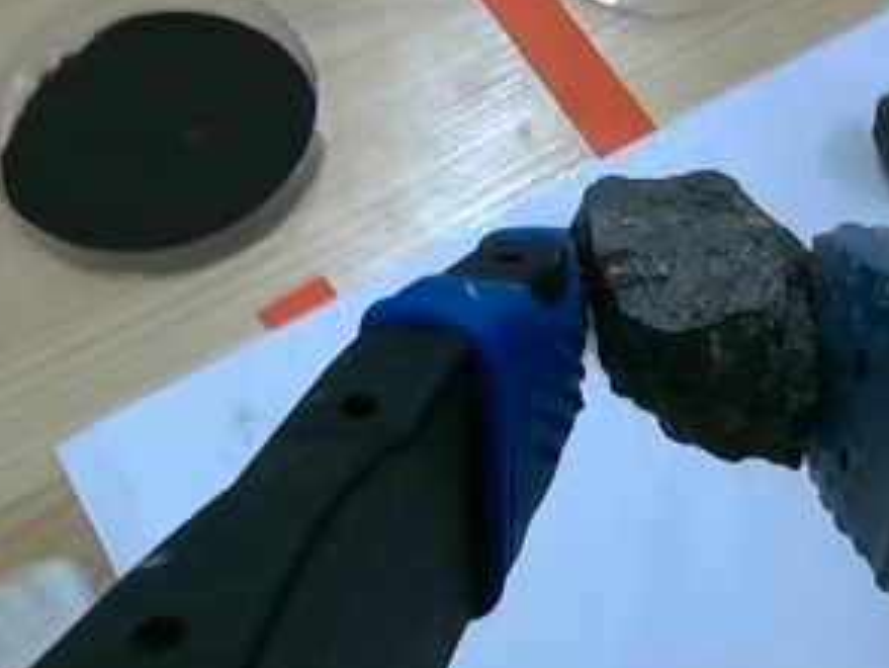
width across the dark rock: 0.028 metres
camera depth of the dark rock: 0.146 metres
